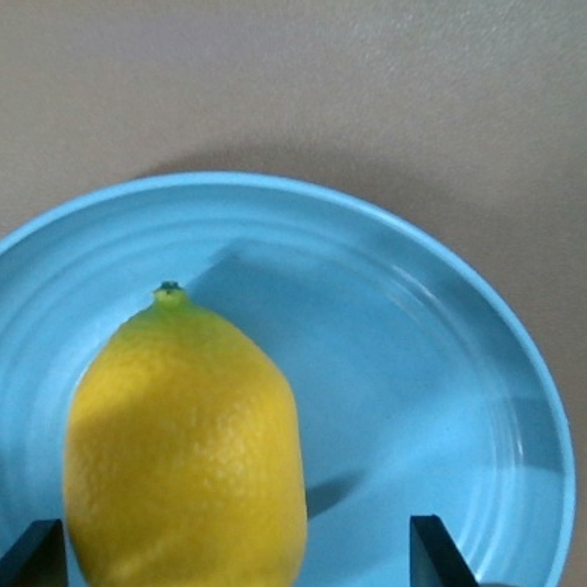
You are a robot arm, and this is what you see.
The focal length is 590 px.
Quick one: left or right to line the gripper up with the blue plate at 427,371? right
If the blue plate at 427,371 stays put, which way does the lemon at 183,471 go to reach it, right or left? right
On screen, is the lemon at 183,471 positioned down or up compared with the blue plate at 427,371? down
